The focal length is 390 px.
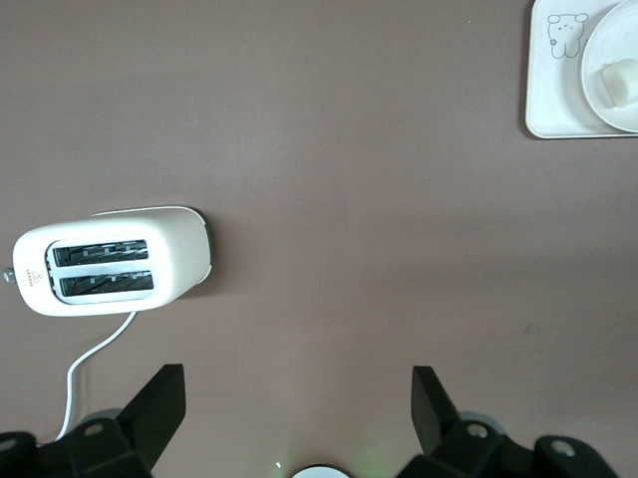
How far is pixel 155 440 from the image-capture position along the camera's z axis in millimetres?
128

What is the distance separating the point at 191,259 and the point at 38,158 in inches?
13.39

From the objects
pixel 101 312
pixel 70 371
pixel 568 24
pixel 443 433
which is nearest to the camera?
pixel 443 433

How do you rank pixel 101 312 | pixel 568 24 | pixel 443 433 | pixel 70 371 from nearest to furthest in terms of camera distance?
pixel 443 433 → pixel 101 312 → pixel 568 24 → pixel 70 371

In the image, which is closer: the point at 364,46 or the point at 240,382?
the point at 364,46

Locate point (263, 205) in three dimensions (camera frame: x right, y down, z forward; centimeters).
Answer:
(-9.8, -6.3, 64.7)

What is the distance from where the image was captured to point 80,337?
0.696m

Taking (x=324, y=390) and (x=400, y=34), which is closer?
(x=400, y=34)

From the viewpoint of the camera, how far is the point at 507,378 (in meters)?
0.685

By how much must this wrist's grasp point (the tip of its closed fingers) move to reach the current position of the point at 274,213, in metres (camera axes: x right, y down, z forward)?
(-0.069, -0.112, 0.484)

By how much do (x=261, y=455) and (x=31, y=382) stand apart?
45.0 cm

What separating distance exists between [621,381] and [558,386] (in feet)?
0.355

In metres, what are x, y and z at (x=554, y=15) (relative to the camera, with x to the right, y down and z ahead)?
(0.351, -0.345, 0.579)

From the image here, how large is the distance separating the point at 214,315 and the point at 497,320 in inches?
19.48

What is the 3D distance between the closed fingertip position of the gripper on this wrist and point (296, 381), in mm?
568

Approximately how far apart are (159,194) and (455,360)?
0.587 metres

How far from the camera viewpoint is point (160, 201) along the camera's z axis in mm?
651

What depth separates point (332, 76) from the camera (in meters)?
0.609

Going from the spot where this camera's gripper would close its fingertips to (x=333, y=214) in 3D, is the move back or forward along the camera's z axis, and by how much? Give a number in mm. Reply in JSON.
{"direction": "forward", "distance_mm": 481}

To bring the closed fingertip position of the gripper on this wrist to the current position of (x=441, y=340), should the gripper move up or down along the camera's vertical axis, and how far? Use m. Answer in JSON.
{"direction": "down", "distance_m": 0.108}

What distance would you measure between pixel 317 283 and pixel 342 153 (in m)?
0.222

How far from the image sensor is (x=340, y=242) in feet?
2.143

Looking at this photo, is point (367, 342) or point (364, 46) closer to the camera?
point (364, 46)

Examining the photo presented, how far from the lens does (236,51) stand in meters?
0.607

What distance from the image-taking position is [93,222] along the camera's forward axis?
1.696 feet

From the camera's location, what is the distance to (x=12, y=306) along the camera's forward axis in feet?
2.261

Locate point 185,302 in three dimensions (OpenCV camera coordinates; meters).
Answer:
(-0.240, 0.104, 0.680)
